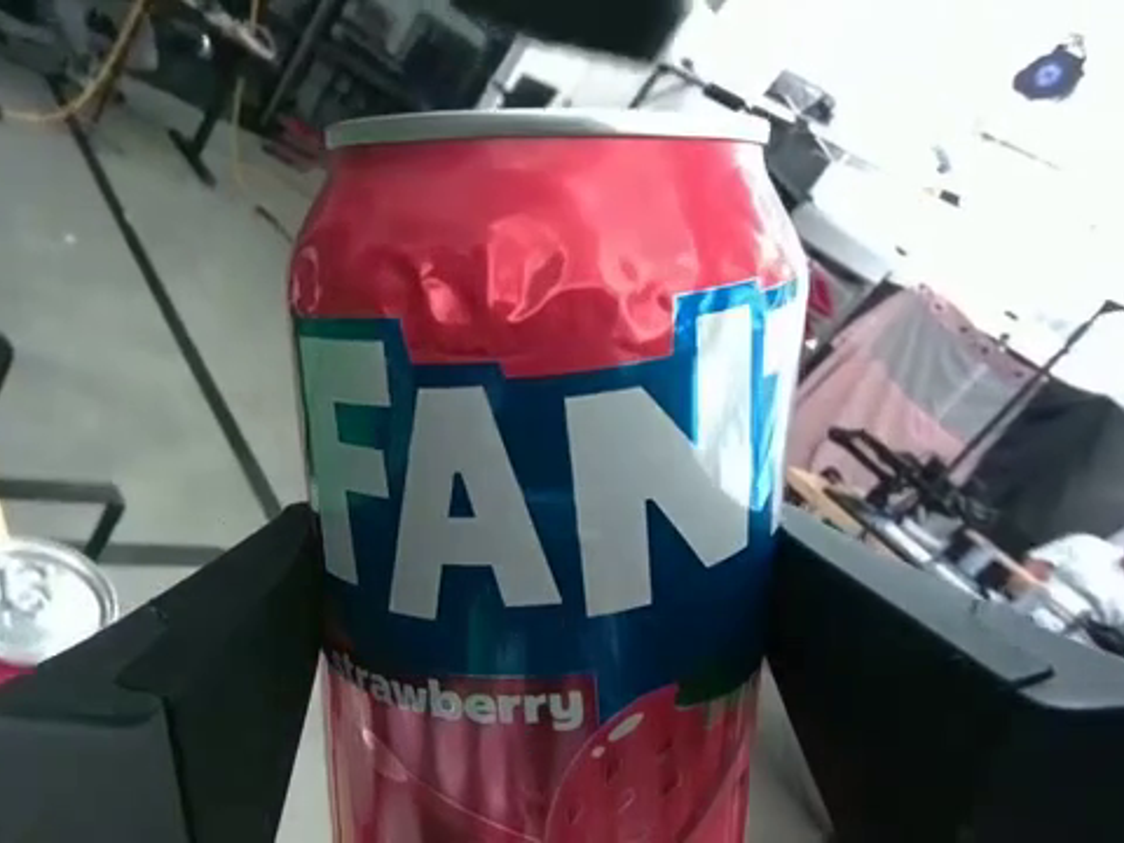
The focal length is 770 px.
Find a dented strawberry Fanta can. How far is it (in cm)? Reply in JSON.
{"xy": [549, 446], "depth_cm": 7.6}
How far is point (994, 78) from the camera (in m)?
3.938
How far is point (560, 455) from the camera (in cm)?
7.7
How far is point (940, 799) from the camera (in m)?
0.067
